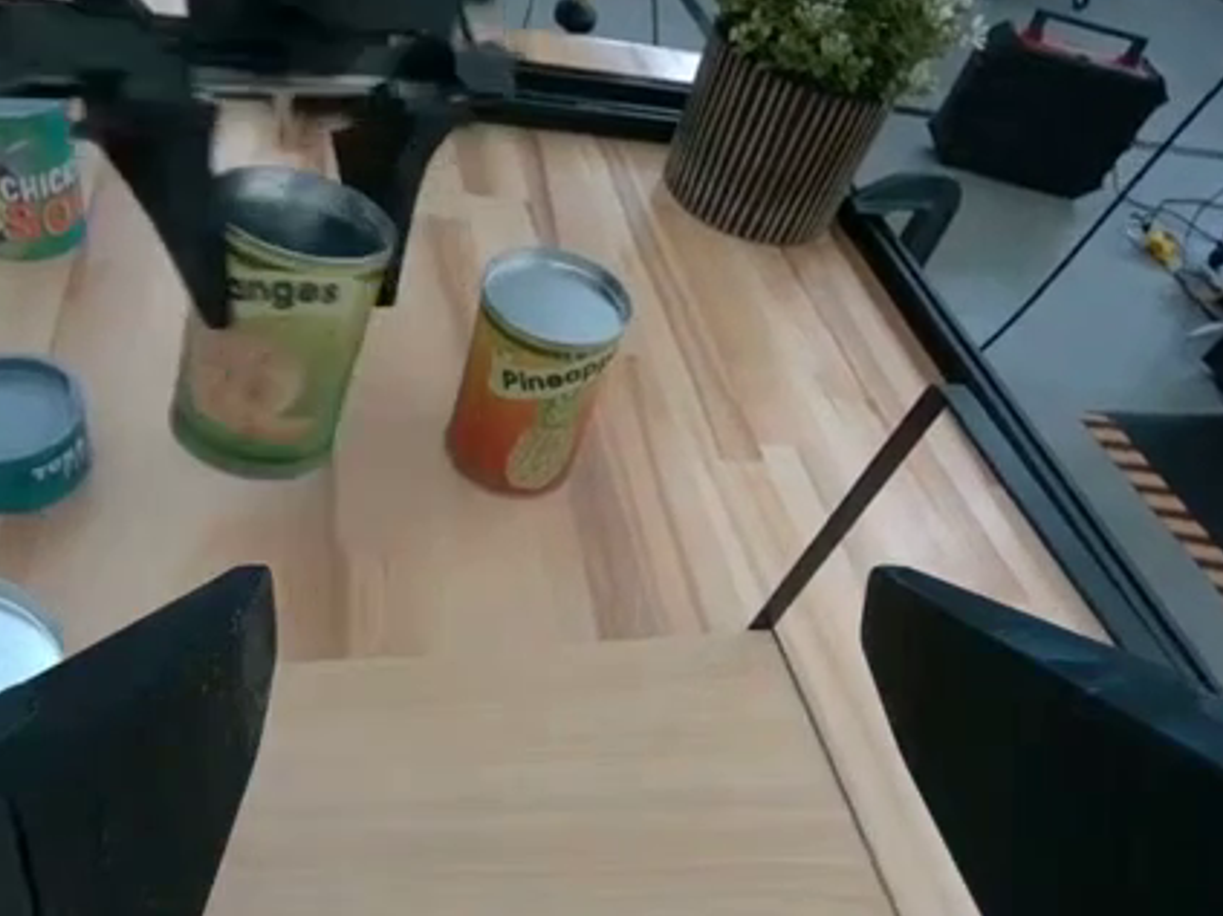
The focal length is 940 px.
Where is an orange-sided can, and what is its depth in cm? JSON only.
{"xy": [556, 301], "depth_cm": 41.2}
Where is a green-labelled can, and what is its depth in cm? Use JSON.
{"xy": [4, 437], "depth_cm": 39.0}
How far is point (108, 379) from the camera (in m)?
0.46
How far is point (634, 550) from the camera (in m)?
0.45
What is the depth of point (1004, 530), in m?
0.51
